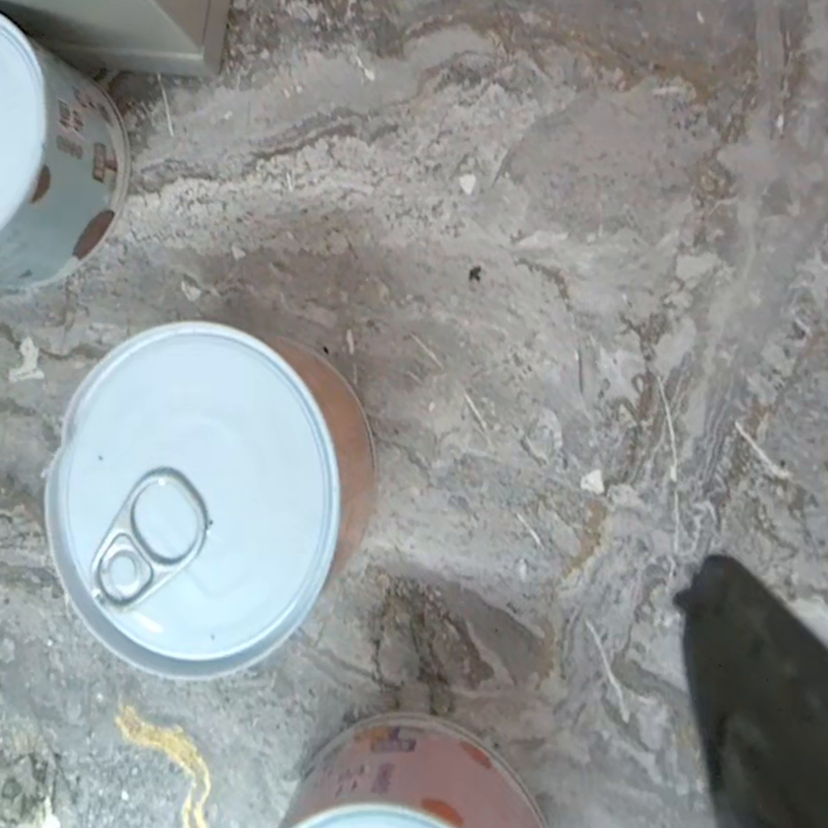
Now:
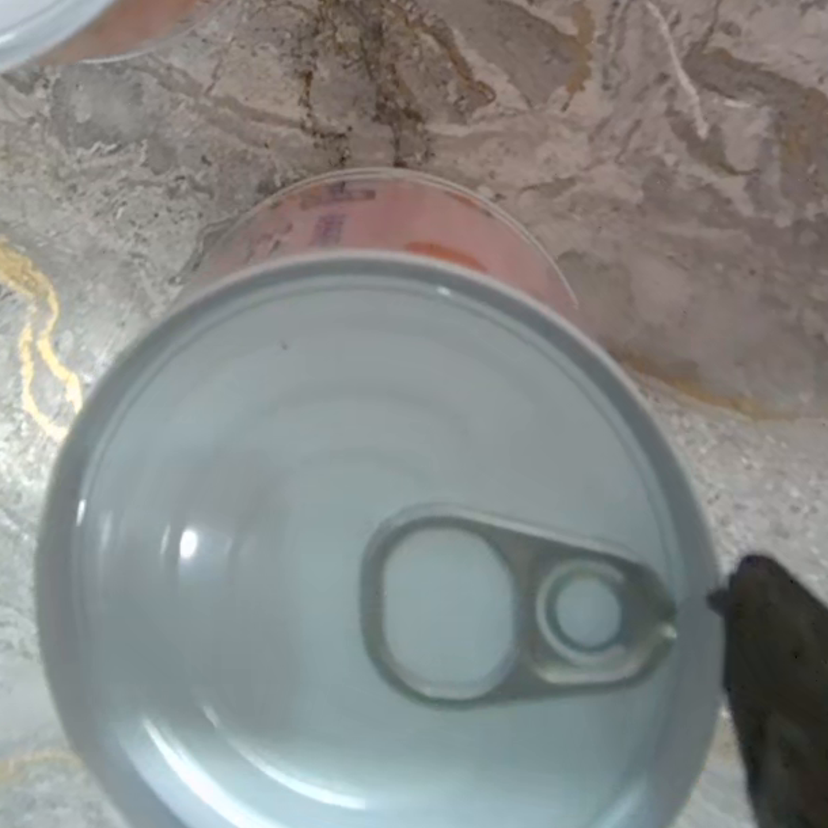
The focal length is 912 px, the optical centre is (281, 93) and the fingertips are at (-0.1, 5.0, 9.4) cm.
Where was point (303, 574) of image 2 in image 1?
out of view
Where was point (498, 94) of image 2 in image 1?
[495, 672]
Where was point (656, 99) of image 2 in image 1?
[594, 690]
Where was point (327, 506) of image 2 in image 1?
out of view
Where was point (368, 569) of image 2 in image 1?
out of view
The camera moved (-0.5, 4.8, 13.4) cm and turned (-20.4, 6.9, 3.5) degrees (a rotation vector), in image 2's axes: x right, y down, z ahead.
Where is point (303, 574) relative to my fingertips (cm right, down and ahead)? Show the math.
Same point in image 1: out of view, so can't triangulate
Depth by eye ≈ 10.2 cm
Right of the camera ≈ 0.3 cm
Down from the camera ≈ 5.1 cm
From the fingertips = (right, down, depth) - fingertips = (0.3, 5.1, 10.2) - (-0.1, 5.0, 9.4) = (0.4, 0.1, 0.8) cm
Between the fingers? maybe
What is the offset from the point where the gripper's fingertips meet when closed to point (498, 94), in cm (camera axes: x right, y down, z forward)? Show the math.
Same point in image 1: (495, 672)
Lens distortion: small, but non-square pixels can throw off triangulation
Depth by eye ≈ 15.4 cm
Right of the camera = (x - centre x) * depth / focal length = (498 - 281) * 15.4 / 912 = 3.7 cm
Down from the camera = (y - centre y) * depth / focal length = (94 - 93) * 15.4 / 912 = 0.0 cm
From the fingertips = (right, down, depth) - fingertips = (3.7, 0.0, 15.4) - (-0.1, 5.0, 9.4) = (3.8, -5.0, 6.0) cm
Between the fingers? no
